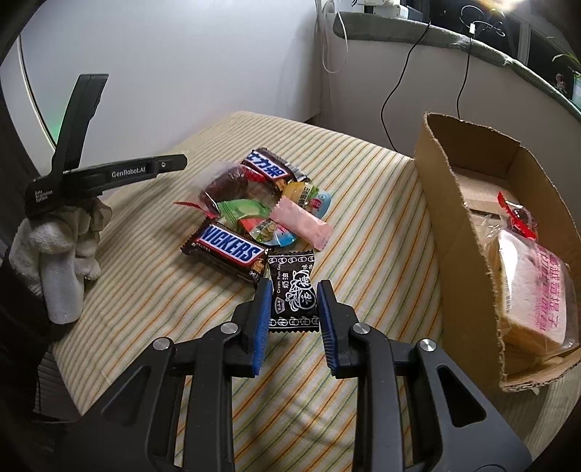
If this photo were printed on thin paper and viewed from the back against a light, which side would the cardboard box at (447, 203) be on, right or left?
left
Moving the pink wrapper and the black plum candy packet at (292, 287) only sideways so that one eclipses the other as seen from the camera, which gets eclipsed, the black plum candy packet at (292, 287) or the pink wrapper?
the pink wrapper
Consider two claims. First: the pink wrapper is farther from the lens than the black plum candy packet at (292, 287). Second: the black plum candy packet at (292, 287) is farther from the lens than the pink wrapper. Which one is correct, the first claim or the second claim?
the first claim
